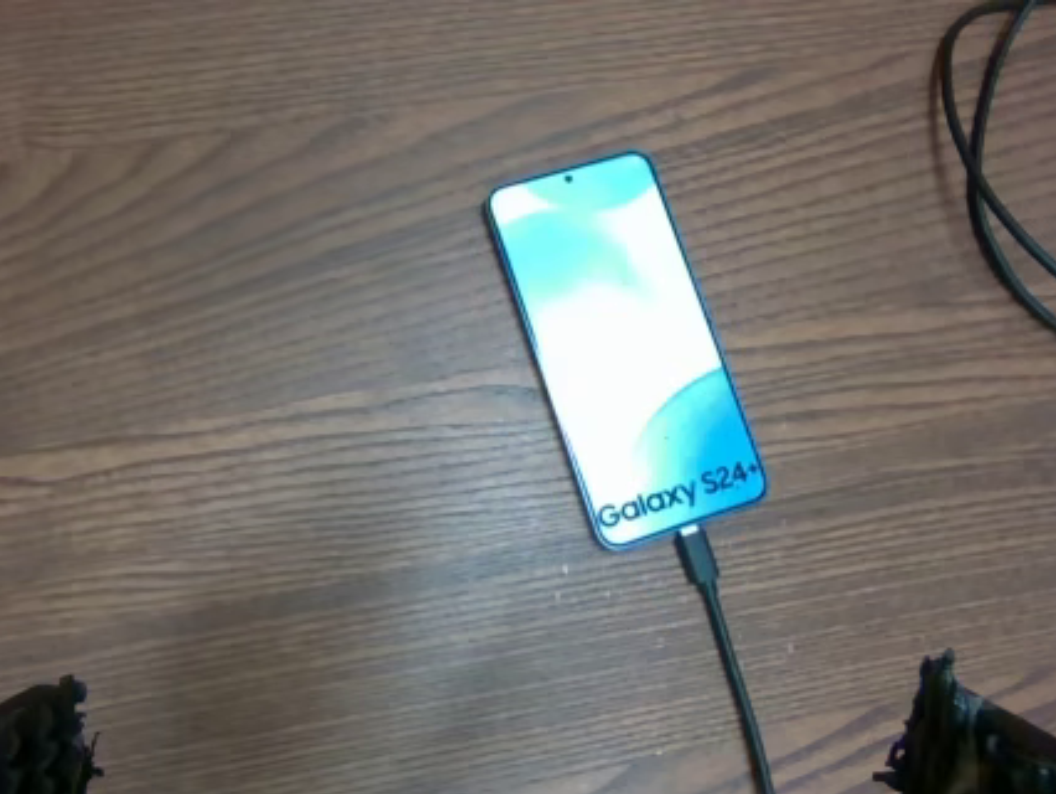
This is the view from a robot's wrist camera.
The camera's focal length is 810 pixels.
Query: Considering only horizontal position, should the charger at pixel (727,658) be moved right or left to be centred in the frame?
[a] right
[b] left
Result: b
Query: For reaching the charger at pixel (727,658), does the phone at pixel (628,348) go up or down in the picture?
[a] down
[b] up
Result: a
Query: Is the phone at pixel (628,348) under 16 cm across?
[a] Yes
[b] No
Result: a
